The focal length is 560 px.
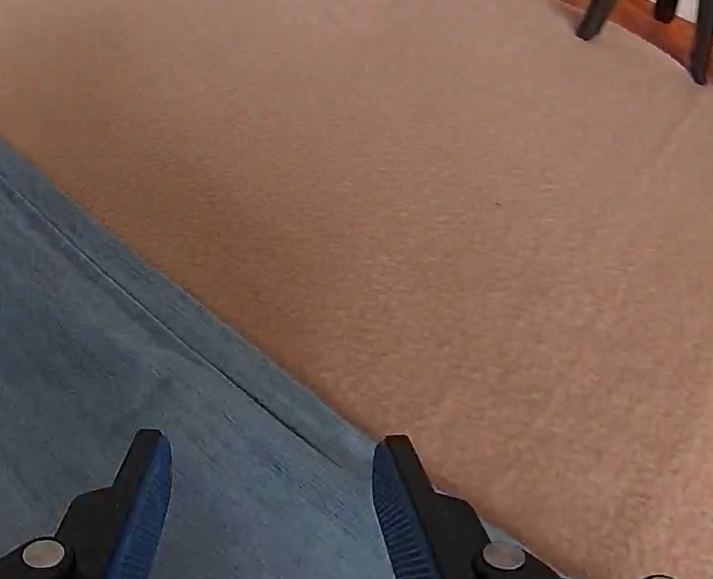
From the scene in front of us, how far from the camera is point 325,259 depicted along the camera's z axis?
18.8cm

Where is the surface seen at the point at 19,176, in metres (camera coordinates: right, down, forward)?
(-0.137, -0.049, 0.199)

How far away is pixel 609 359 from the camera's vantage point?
172 mm

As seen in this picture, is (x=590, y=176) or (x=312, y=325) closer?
(x=312, y=325)

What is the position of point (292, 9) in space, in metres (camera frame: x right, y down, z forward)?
(-0.031, -0.159, 0.290)

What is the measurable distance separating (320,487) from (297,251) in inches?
3.24

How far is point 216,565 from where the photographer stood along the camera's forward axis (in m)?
0.12

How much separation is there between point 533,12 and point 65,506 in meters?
0.34

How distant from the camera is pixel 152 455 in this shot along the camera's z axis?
0.322 feet

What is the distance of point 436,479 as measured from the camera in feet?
0.49

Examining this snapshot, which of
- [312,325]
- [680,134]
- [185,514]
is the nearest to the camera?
[185,514]

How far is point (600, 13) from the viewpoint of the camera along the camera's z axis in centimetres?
28.1

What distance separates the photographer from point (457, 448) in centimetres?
15.3

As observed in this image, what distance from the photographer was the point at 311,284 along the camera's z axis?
0.18m

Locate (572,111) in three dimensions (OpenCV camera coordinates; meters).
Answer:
(0.105, -0.084, 0.246)

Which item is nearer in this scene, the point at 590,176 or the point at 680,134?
the point at 590,176

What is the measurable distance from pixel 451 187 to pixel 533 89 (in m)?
0.09

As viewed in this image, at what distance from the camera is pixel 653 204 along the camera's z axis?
0.21 meters

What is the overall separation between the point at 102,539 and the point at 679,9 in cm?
45.4

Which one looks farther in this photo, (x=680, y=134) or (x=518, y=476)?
(x=680, y=134)

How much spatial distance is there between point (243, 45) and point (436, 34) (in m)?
0.10

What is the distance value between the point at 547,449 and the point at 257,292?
102 mm

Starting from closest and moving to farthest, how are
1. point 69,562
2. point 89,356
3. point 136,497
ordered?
1. point 69,562
2. point 136,497
3. point 89,356
